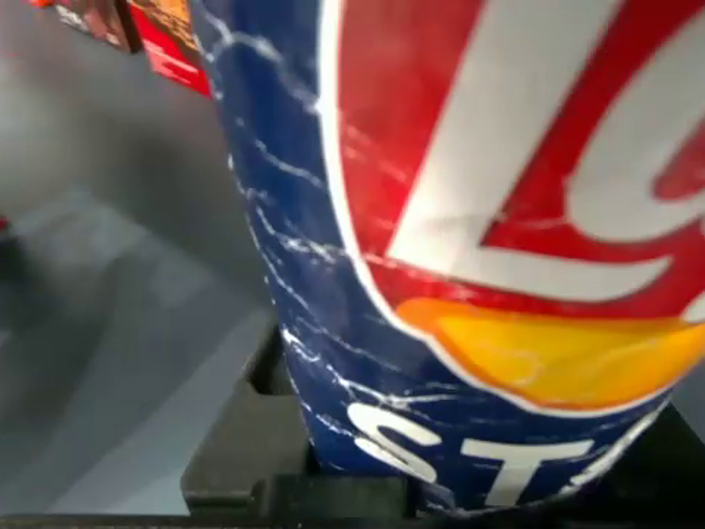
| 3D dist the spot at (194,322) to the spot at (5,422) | 78 mm |
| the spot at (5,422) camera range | 198 mm |
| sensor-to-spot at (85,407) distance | 202 mm |
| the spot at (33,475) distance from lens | 185 mm |
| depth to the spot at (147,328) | 226 mm |
